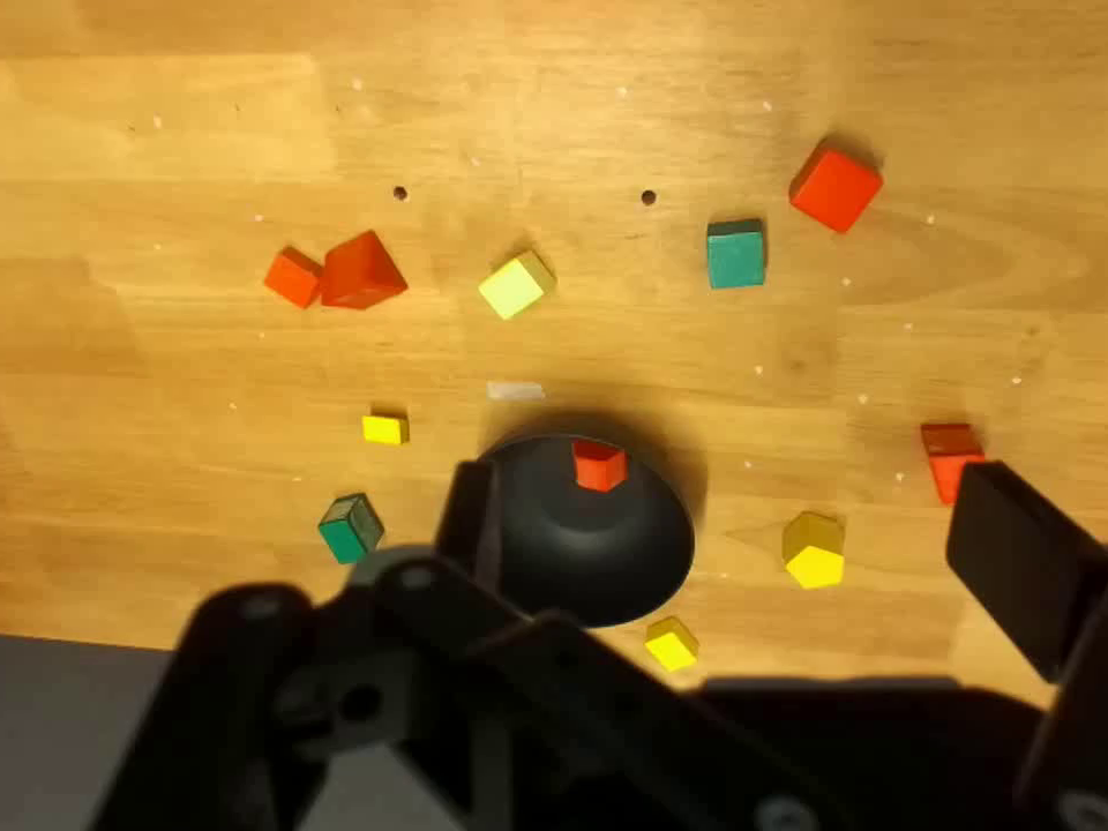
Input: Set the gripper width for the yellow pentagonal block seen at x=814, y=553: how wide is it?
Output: 4.3 centimetres.
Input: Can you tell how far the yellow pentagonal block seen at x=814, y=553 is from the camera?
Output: 59.3 centimetres.
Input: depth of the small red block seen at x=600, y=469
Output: 57.8 centimetres.
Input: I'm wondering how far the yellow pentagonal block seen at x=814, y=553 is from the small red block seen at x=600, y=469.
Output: 16.2 centimetres.
